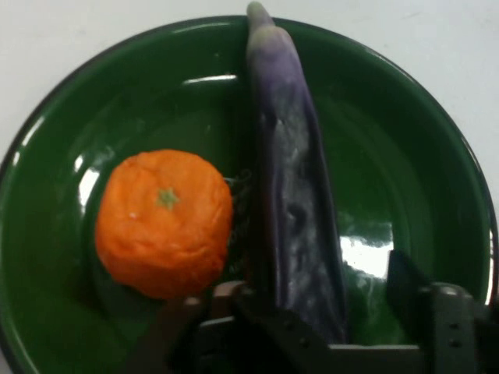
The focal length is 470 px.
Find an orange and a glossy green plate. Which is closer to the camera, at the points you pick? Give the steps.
Orange: at (164, 222), depth ≈ 18.2 cm
Glossy green plate: at (413, 179), depth ≈ 24.1 cm
Depths: 18.2 < 24.1
Answer: orange
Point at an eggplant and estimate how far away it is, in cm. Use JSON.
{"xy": [292, 202], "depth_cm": 19.7}
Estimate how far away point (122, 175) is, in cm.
18.7
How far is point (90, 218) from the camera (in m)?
0.227
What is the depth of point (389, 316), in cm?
21.8
